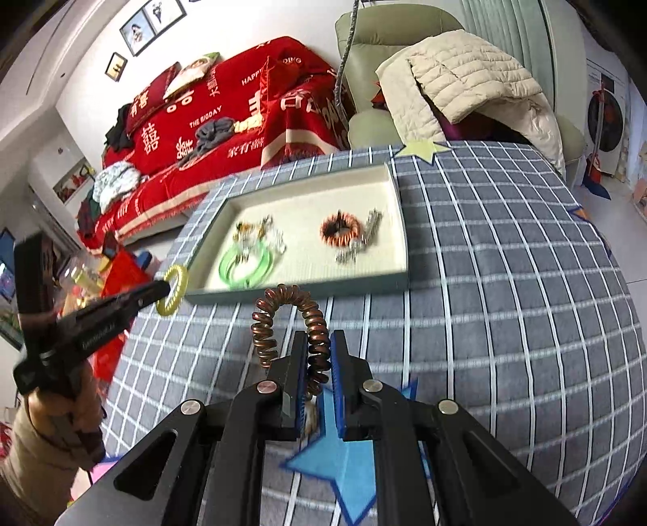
Of the tray near (x=388, y=281) and the point at (x=342, y=381), the more remote from the camera is the tray near (x=388, y=281).
By my estimate, the point at (x=333, y=319) is 10 inches from the camera.
Going straight from the tray near (x=388, y=281) to the point at (x=189, y=346) covers 10 inches.
In the real scene, the point at (x=333, y=319) and the point at (x=241, y=260) are separated by 7 inches, point to point.
distance from the point at (x=408, y=411) to the point at (x=342, y=381) is roughly 1 inch
Measured from the camera, the point at (x=189, y=346) is 11 inches away.
The estimated depth of the point at (x=172, y=111) from the camera is 54 inches.
Seen from the camera, the point at (x=219, y=346) lies at a depth of 11 inches.
